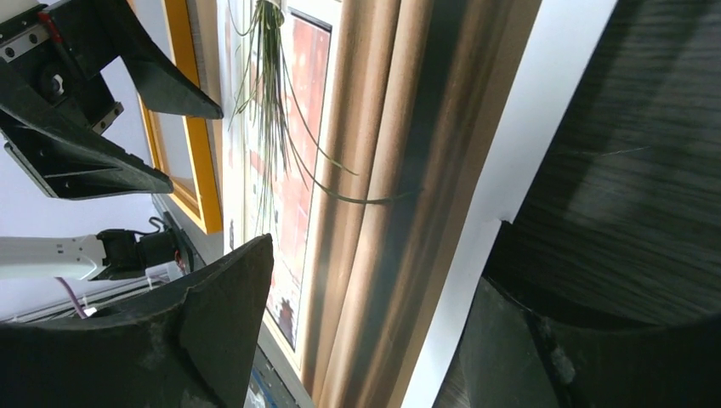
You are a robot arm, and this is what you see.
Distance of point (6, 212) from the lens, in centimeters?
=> It's 78.4 centimeters away.
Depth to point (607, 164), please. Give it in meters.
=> It's 0.102 meters away.
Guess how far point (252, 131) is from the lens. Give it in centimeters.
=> That's 29.0 centimeters.
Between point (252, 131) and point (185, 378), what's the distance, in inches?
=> ~9.4 inches
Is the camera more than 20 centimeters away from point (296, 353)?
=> Yep.
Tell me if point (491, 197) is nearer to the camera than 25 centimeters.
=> Yep.
